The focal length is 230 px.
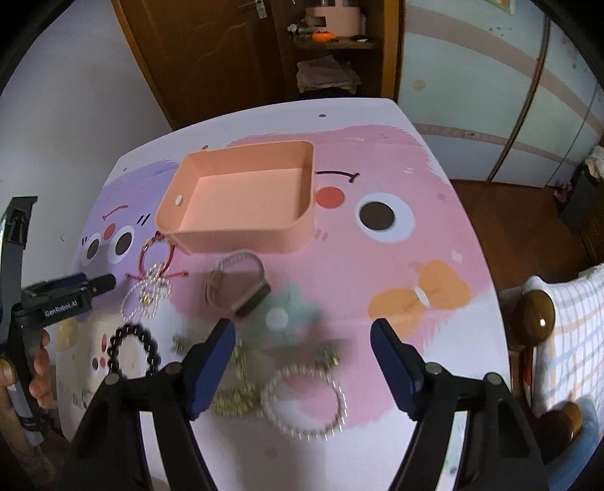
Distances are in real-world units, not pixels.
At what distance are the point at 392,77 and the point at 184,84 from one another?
1236 mm

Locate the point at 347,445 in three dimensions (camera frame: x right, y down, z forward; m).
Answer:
(0.038, 0.158, 0.148)

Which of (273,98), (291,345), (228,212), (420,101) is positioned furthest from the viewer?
(273,98)

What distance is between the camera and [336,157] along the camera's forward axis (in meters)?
0.29

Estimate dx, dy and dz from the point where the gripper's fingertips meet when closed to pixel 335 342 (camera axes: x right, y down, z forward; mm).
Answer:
(28, 35, 62)

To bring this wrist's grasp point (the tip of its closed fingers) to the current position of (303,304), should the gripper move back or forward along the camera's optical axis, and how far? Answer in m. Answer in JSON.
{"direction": "forward", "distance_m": 0.080}

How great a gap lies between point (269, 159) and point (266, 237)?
0.13 metres

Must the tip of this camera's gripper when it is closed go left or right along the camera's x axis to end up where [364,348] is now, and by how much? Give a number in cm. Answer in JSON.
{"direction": "right", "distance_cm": 5.2}

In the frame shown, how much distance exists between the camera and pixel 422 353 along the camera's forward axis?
0.17m

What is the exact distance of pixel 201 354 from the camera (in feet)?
0.26

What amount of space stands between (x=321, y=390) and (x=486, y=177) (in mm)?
1522

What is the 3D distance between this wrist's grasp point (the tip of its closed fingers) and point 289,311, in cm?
8.1

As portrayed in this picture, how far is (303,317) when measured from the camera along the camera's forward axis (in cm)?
20.5

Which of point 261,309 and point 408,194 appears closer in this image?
point 261,309

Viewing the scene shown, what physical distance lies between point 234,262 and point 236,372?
0.369 feet

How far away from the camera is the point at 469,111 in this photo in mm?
656

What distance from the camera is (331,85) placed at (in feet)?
2.76

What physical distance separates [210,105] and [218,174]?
136.8cm

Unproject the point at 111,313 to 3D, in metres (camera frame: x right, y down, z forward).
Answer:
(-0.257, 0.072, 0.226)

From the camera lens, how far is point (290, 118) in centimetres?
35.4

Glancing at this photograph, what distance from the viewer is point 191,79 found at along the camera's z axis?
984 millimetres

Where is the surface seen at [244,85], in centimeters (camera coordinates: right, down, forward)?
(-36.2, -108.8, 110.6)

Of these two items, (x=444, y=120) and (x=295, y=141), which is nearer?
(x=295, y=141)

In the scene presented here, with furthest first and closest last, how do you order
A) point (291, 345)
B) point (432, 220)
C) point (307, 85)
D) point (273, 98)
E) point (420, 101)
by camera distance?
point (273, 98) > point (307, 85) > point (420, 101) > point (432, 220) > point (291, 345)

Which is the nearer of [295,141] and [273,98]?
[295,141]

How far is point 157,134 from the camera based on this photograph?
3.674 feet

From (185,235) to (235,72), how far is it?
139.7 cm
